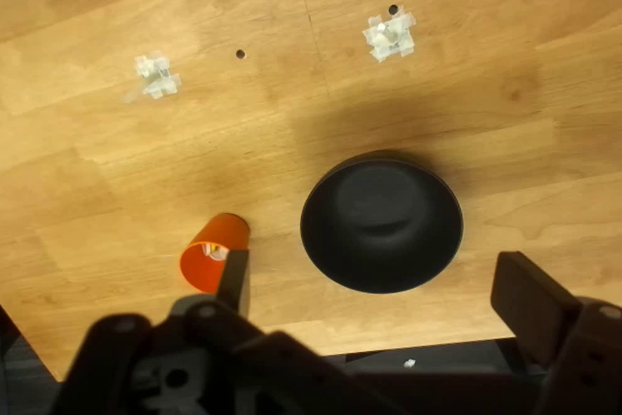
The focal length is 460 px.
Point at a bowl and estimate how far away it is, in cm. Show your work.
Location: (382, 229)
Endpoints: (315, 185), (447, 265)
Apparent size = √((447 - 315)² + (265 - 185)²) = 154 px
Actual size ≈ 17.1 cm
Distance = focal length × actual size / apparent size = 460 × 17.1 / 154 = 51.1 cm
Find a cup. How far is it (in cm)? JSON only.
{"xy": [223, 232], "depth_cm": 53.7}
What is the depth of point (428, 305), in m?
0.612
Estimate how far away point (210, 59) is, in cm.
49.3
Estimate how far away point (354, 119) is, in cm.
50.1
